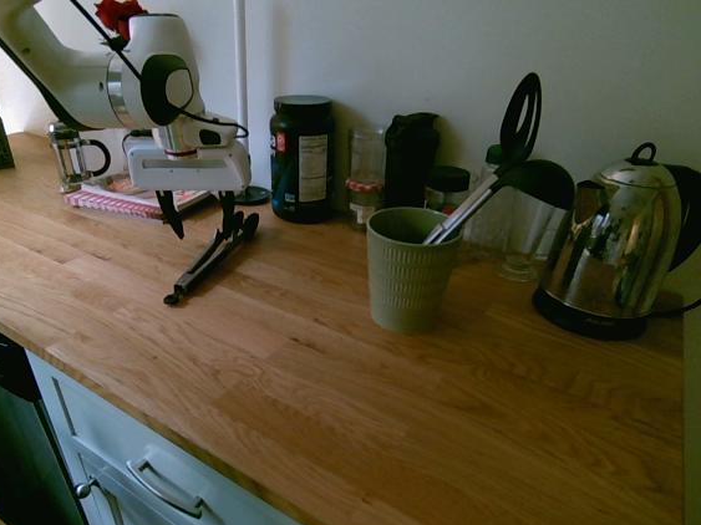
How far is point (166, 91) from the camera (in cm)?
61.4
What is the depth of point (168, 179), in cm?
79.3
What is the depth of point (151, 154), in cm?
77.2
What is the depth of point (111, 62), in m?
0.60
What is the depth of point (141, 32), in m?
0.63
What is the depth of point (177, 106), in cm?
63.8
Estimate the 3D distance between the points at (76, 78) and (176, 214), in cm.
27.7
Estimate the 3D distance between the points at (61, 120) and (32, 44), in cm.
10.8
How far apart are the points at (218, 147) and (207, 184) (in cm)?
7.6
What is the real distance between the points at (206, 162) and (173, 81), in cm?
15.6
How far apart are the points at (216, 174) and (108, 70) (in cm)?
21.8
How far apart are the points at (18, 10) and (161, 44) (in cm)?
19.3
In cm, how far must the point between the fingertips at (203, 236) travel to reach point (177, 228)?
4.7
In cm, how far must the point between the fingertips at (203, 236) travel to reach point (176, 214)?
6.1
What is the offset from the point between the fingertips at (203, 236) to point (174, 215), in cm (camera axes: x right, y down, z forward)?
-4.4, -3.3, -2.6
